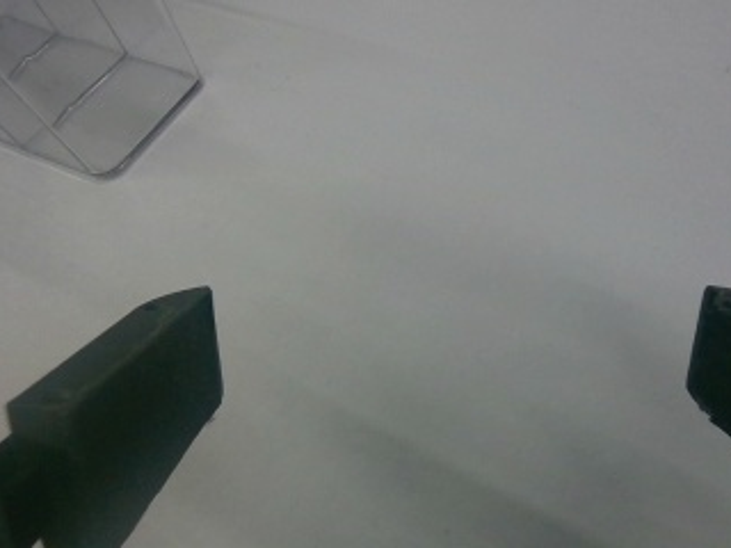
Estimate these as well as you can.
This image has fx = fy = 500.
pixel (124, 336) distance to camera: 7.3 cm
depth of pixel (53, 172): 19.2 cm
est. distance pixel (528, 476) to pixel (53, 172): 19.2 cm
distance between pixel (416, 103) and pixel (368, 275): 7.4 cm
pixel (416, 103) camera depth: 18.4 cm
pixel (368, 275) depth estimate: 15.0 cm
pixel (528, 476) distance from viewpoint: 11.5 cm
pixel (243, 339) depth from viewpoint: 14.5 cm
